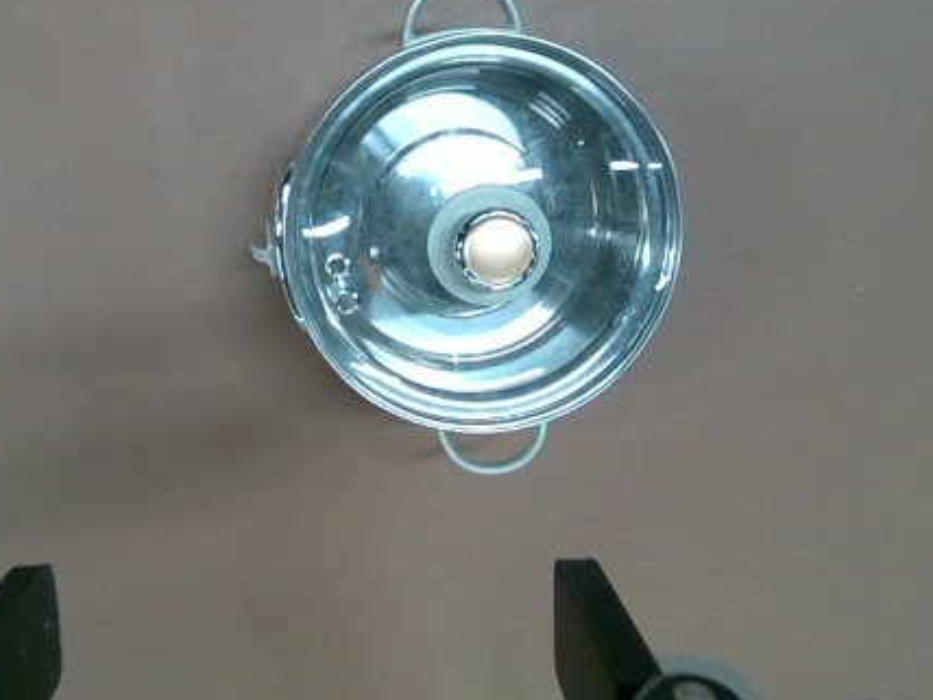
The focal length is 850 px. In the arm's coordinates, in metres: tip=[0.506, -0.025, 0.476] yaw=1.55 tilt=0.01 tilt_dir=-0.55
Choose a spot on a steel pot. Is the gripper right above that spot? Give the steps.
Steel pot: at (476, 249)
Spot straight below the gripper: (342, 291)
Gap right in the picture ≈ 0.074 m
Gap up in the picture ≈ 0.034 m
Picture right, in the arm's axes = (cos(yaw), sin(yaw)) = (cos(1.55), sin(1.55)) = (0.021, 1.000)
Picture up, in the arm's axes = (-sin(yaw), cos(yaw)) = (-1.000, 0.021)
Move = gap right · picture right + gap up · picture up = 0.074 · (0.021, 1.000) + 0.034 · (-1.000, 0.021) = (-0.032, 0.075) m
New position = tip + move = (0.506, -0.025) + (-0.032, 0.075) = (0.474, 0.050) m
Distance to move = √((-0.032)² + 0.075²) = 0.082 m
Lined up (within 0.02 m)? 0.082 ≥ 0.02, so no
